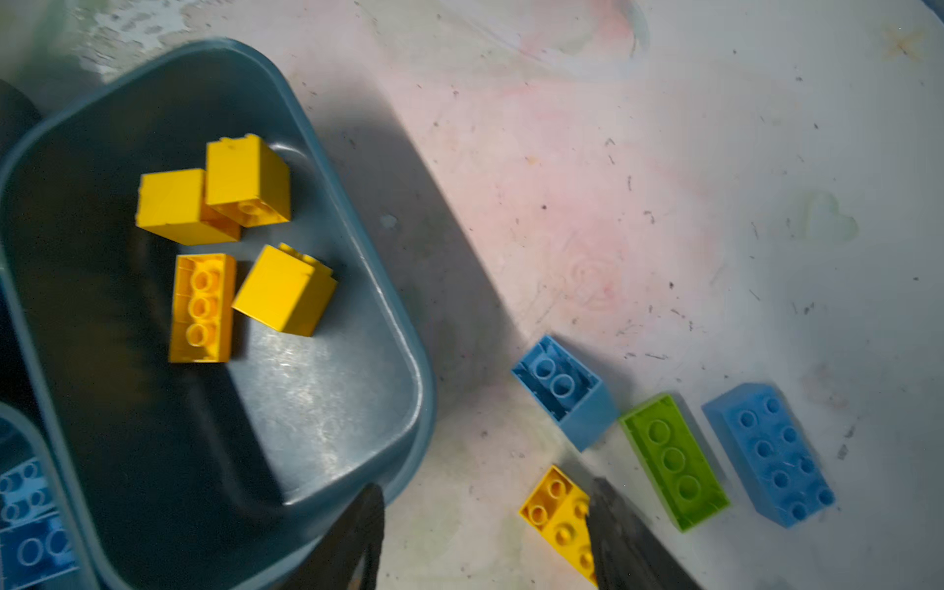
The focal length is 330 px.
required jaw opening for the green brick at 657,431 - 3 centimeters
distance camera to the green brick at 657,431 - 19 centimeters
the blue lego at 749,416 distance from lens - 18 centimeters
